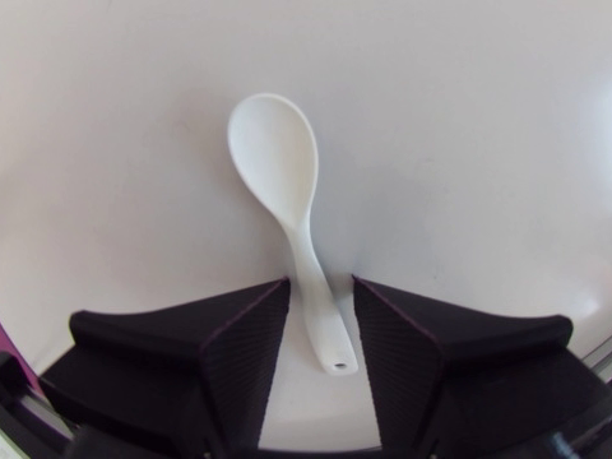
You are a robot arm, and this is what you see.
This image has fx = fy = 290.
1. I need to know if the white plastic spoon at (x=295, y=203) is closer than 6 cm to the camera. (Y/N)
N.
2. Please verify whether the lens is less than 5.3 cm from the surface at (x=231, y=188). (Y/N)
N.
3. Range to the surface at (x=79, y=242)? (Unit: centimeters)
The depth is 11.6 cm.
